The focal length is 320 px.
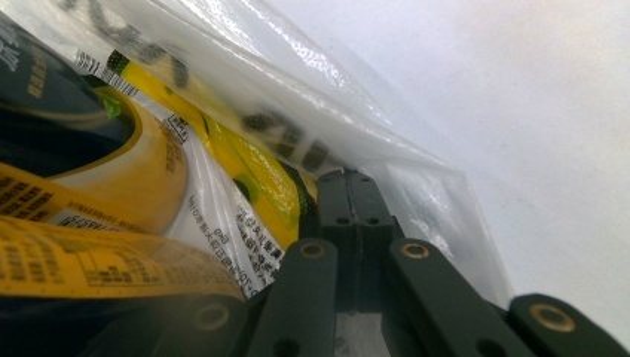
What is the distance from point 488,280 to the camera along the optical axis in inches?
3.40

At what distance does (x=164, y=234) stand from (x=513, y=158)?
0.388 feet

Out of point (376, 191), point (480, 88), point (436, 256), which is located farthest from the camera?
point (480, 88)

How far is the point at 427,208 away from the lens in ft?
0.31

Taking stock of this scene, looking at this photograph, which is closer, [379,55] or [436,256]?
[436,256]

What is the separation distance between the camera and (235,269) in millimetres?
95

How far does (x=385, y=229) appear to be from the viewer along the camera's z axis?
7.8 cm

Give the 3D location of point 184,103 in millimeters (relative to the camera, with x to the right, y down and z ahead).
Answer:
(-49, -28, 123)

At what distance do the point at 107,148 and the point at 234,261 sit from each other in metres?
0.05

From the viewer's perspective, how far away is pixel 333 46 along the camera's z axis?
140mm

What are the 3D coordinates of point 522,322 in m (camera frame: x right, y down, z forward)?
(0.035, 0.024, 0.053)

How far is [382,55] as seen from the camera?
5.34 inches

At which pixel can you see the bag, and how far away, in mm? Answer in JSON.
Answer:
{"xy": [312, 112], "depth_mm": 108}

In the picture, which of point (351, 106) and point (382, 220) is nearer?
point (382, 220)

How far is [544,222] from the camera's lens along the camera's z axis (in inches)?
4.09

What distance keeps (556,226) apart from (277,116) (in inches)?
3.84

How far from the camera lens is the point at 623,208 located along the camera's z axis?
101mm
